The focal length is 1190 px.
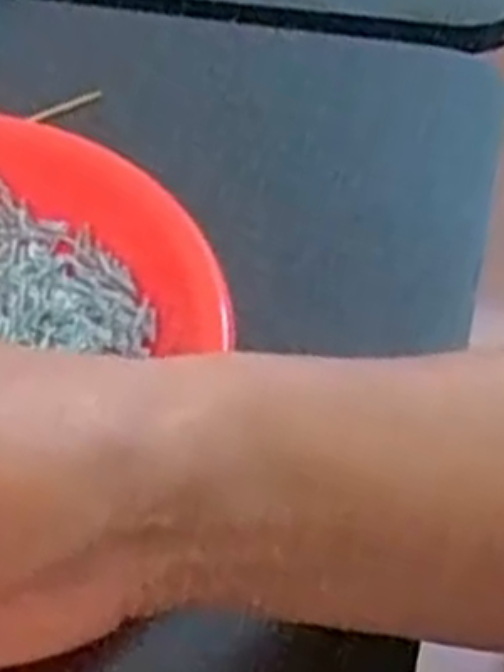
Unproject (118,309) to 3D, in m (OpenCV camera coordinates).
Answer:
(-0.045, -0.009, 0.395)

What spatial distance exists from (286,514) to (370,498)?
2.4 cm

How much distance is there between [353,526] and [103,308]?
16.0 centimetres

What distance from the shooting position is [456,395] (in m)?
0.294

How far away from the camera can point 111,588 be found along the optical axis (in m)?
0.235

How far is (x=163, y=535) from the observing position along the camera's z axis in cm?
23.2

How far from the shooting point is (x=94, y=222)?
423 mm

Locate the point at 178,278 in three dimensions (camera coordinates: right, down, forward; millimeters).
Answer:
(-25, -19, 395)

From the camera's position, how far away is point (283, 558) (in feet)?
0.851

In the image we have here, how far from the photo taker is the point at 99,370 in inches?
9.27

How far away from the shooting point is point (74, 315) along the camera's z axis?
15.49 inches

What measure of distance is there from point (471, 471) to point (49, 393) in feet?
0.371

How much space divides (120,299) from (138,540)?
0.178 meters

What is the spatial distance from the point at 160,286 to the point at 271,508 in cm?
16.2

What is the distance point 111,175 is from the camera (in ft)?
1.397

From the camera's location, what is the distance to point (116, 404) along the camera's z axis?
8.99 inches

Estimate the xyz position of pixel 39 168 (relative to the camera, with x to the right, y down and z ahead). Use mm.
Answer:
(-79, -62, 435)
